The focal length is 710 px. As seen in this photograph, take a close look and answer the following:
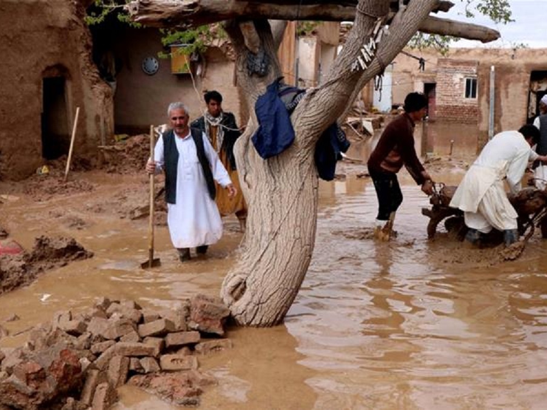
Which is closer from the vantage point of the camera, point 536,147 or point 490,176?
point 490,176

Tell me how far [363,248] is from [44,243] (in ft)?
11.2

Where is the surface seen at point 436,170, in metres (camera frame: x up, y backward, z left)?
(0.71, -14.69, -3.38)

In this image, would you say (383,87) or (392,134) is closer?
(392,134)

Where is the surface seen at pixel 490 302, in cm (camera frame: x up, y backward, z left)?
(-82, -593, -183)

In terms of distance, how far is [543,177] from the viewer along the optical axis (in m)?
9.25

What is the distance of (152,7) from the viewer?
4981mm

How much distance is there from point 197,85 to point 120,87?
2509mm

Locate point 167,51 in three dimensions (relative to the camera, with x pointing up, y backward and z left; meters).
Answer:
(3.52, -16.30, 2.43)

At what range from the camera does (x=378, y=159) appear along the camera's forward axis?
805 cm

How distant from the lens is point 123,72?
1722cm

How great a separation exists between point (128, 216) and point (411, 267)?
4125mm

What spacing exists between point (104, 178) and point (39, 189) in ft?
5.39

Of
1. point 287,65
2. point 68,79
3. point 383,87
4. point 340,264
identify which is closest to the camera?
point 340,264

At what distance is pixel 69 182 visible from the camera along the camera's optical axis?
38.9ft

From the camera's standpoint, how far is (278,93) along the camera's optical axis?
5.31 meters

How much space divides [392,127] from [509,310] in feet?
9.24

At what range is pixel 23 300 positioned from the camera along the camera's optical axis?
608cm

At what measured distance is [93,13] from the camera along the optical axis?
15.1 meters

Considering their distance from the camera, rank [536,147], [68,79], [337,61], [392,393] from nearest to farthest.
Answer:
[392,393] < [337,61] < [536,147] < [68,79]

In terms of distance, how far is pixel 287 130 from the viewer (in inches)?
202

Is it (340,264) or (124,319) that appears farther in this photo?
(340,264)

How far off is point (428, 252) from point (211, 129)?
112 inches
